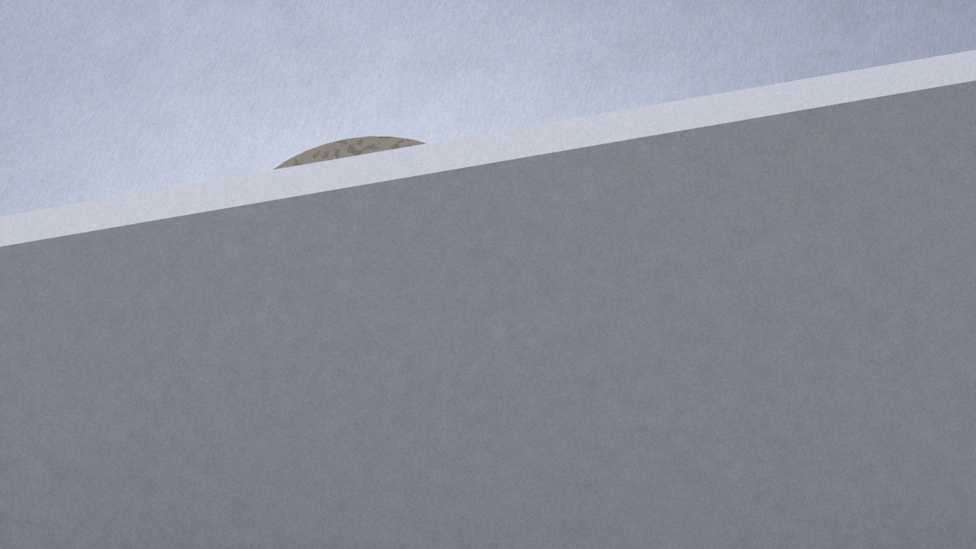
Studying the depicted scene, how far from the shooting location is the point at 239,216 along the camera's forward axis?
0.43m

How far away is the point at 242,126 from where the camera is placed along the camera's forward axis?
208.0 centimetres

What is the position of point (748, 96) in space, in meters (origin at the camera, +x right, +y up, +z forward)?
(0.052, 0.035, 0.428)

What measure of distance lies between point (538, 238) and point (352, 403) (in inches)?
2.41

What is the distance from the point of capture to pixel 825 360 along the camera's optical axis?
1.561ft

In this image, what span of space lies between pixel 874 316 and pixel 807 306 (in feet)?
0.05

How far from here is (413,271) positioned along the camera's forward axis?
17.48 inches

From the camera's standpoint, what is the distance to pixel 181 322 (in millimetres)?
448

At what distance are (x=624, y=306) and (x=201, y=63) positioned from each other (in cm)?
174.2

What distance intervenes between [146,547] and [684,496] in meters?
0.13

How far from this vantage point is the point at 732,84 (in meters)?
2.02

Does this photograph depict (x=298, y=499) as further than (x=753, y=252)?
Yes

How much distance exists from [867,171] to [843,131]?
0.01 meters

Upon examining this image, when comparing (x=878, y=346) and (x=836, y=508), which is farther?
(x=836, y=508)

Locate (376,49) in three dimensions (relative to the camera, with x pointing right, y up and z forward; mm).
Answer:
(-111, 223, 2135)

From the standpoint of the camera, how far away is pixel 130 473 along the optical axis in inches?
18.88

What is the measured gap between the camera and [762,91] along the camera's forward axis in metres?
0.43

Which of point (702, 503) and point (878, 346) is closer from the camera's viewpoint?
point (878, 346)

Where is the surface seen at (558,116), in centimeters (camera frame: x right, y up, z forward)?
(6.6, 14.9, 202.7)

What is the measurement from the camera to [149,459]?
1.564ft

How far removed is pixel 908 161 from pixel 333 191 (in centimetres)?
11.6
